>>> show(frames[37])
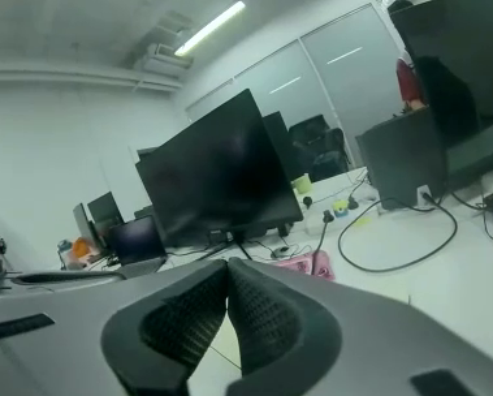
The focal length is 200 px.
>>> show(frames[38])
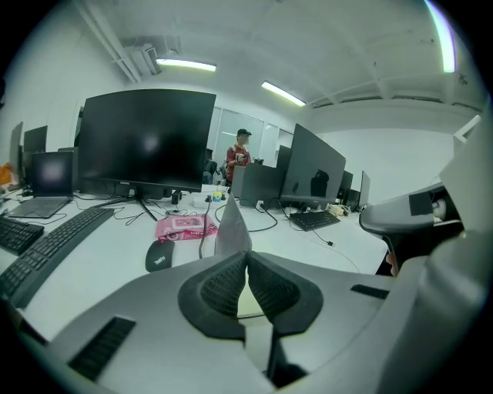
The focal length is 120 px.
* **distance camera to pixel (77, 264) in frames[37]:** 3 ft
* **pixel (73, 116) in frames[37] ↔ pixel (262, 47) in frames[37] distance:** 11 ft
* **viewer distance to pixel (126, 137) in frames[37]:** 9 ft
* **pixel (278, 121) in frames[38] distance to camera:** 11 ft
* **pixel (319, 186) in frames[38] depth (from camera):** 2 ft
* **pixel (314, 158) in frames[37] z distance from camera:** 5 ft
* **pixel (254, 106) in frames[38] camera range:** 10 ft
